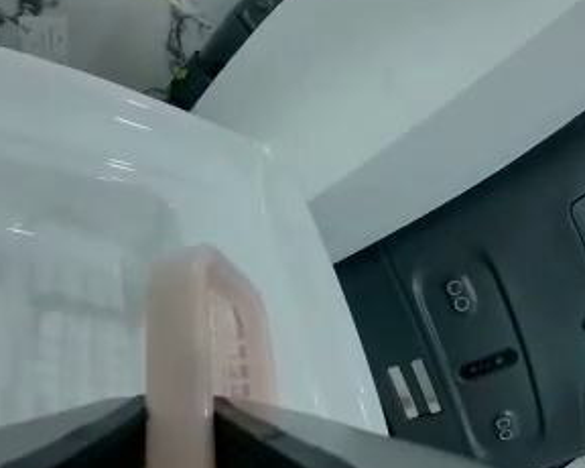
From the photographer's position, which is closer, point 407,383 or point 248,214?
point 248,214

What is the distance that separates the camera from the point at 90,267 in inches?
6.07

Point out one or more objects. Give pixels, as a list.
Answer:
- dark grey machine (573, 249)

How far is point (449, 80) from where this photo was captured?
0.683 ft

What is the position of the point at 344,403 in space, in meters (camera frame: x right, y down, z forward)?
(0.039, 0.108, 0.191)

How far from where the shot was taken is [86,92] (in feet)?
0.480

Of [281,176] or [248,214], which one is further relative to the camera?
[281,176]

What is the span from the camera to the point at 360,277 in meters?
0.532

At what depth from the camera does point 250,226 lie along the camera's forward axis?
216mm

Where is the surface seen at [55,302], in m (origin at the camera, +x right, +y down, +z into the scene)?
(-0.125, 0.037, 0.130)

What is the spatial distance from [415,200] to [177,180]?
0.918 ft

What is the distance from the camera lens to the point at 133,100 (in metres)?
0.173

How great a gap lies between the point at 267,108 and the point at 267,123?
0.016 metres

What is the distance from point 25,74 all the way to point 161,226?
12.1 cm

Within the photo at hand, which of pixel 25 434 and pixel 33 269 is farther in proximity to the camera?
pixel 33 269

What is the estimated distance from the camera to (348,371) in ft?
0.670

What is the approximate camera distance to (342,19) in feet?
0.848

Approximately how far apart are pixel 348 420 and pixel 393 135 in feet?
0.644
